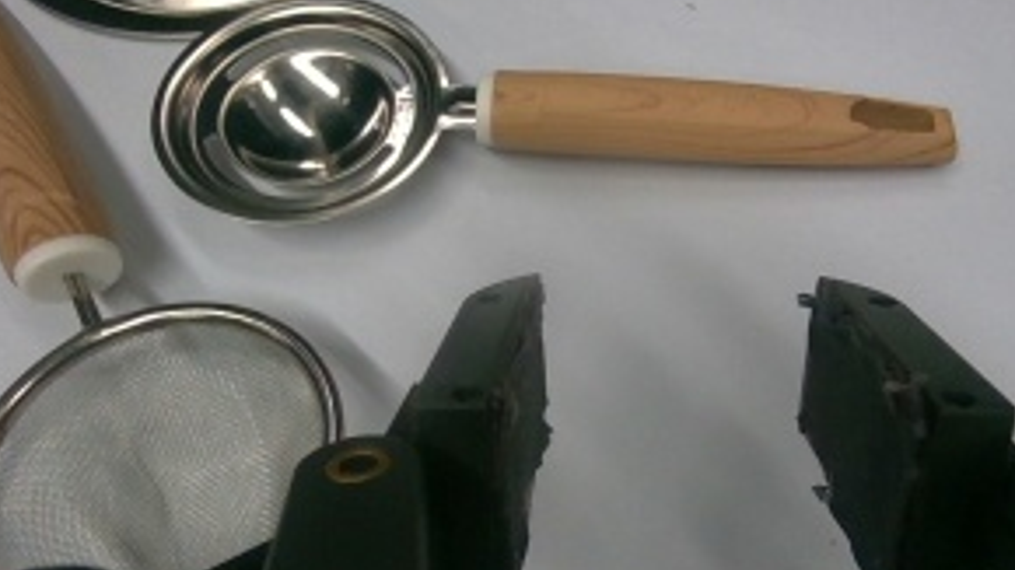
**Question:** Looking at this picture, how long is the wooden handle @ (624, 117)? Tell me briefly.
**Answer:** The estimate for the length of the wooden handle @ (624, 117) is 0.119 metres.

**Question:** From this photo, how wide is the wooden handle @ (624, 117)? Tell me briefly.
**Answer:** A gripper closing on the wooden handle @ (624, 117) needs an opening of about 0.020 metres.

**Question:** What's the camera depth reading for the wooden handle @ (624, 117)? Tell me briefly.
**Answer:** The wooden handle @ (624, 117) sits 0.187 metres from the camera.

